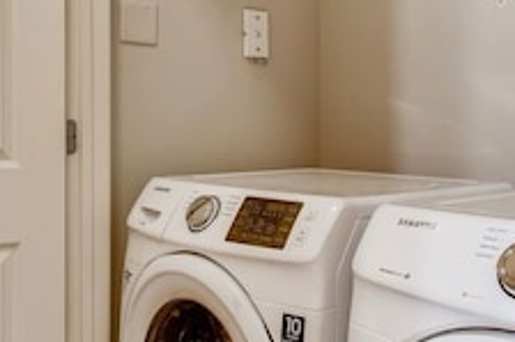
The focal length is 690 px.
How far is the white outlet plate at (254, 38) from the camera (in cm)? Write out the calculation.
Edge pixels: (256, 8), (256, 61)
True span: about 15.8 cm
Span in the image = 61 - 8 = 53 px
Depth = focal length * true span / span in the image = 690 * 15.8 / 53 = 205.7 cm
